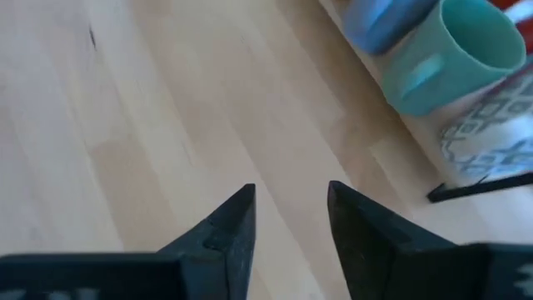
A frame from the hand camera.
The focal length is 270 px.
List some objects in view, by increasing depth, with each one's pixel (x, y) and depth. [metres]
white patterned cup: [495, 140]; 0.227 m
teal mug: [463, 47]; 0.280 m
blue mug: [376, 27]; 0.292 m
black metal rod: [440, 194]; 0.314 m

